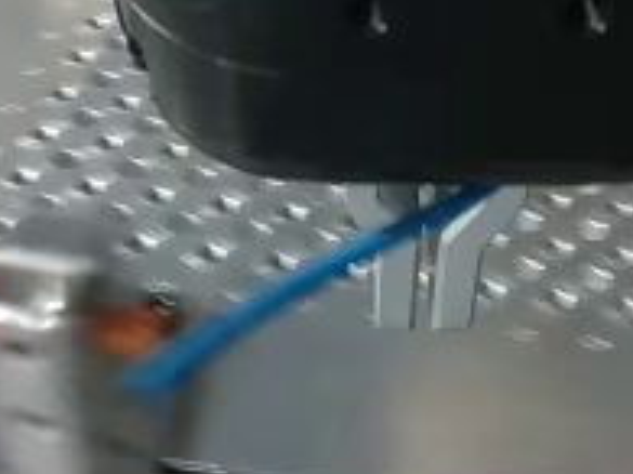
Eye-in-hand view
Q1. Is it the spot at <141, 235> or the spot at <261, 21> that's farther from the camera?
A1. spot at <141, 235>

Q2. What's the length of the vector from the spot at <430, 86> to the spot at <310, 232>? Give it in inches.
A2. 7.8

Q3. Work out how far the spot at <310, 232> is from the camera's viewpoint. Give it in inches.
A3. 11.2

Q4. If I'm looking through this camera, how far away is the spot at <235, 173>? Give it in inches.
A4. 11.7

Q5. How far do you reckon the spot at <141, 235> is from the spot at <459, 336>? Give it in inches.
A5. 3.7

